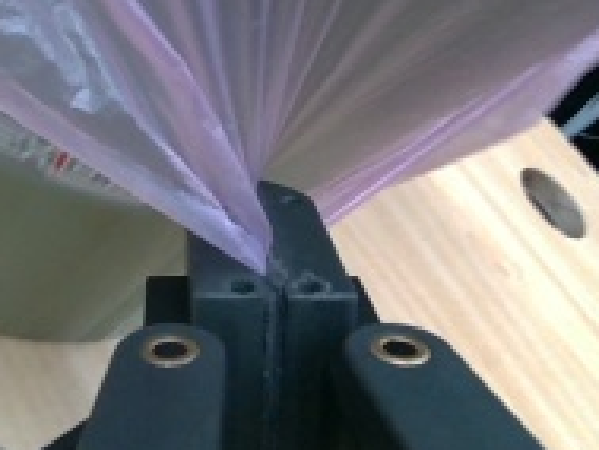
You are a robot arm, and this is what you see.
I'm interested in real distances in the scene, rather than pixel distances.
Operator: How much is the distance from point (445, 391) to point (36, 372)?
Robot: 140 mm
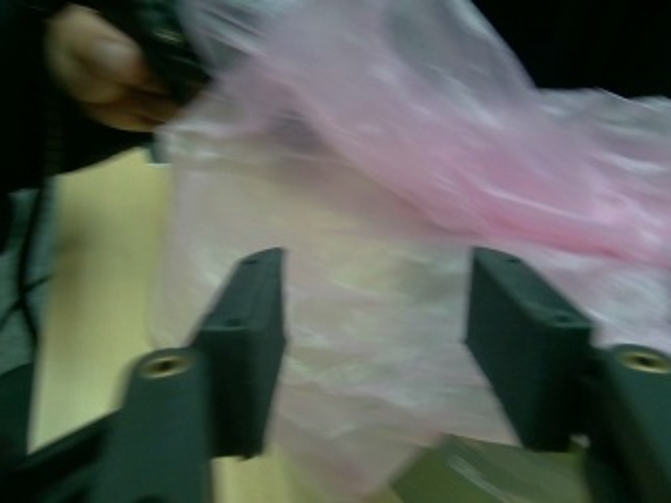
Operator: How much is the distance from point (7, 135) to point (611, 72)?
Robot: 1669 mm
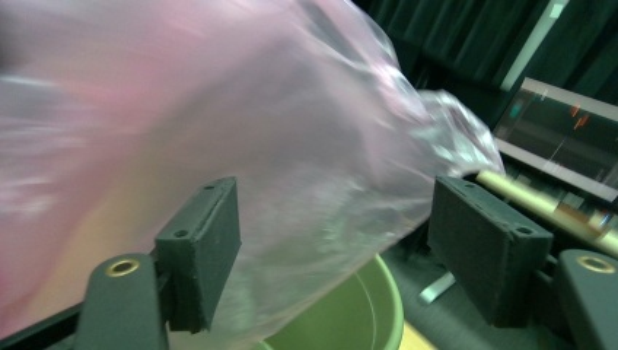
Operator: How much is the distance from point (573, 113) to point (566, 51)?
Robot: 667 mm
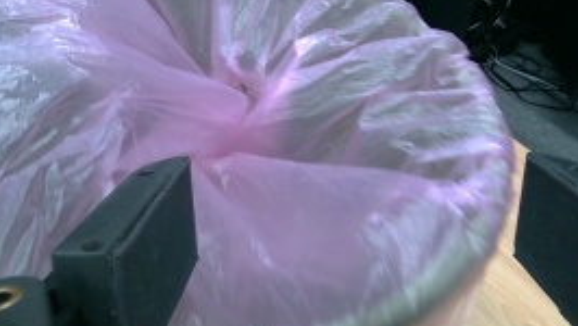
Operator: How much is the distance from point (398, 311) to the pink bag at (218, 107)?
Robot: 99 mm
